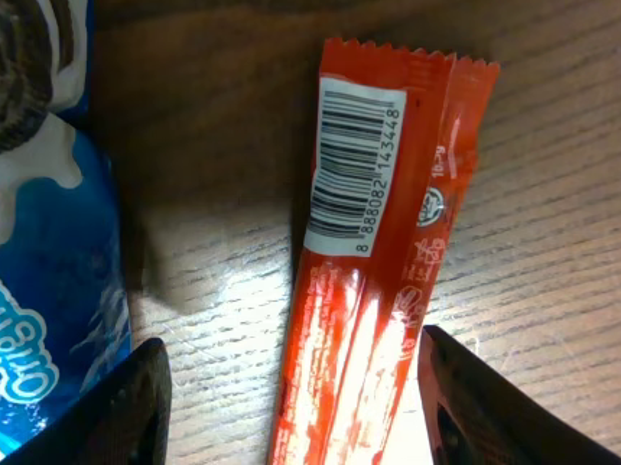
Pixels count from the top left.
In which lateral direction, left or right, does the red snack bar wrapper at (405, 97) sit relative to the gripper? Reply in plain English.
The side of the gripper that the red snack bar wrapper is on is the right.
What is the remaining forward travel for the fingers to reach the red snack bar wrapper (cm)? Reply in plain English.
Along the tool axis, the red snack bar wrapper sits beyond the tool tip by 1.4 cm.
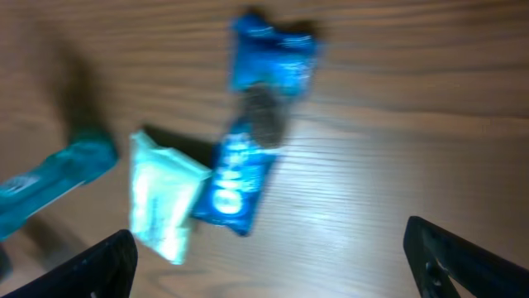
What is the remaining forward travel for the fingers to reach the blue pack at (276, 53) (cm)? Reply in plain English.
Along the tool axis, the blue pack at (276, 53) sits beyond the tool tip by 12.4 cm.
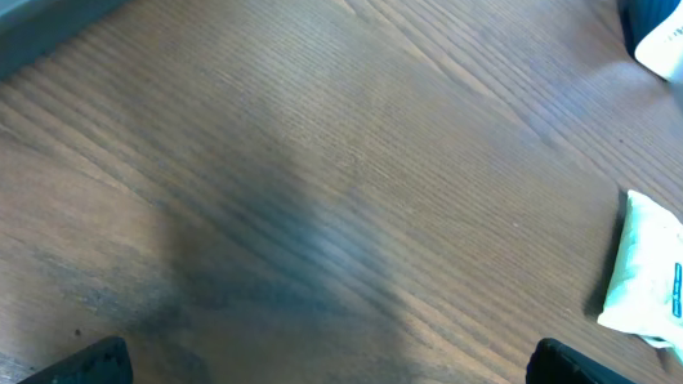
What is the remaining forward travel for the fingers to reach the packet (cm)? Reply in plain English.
Along the tool axis, the packet sits beyond the tool tip by 12.4 cm.
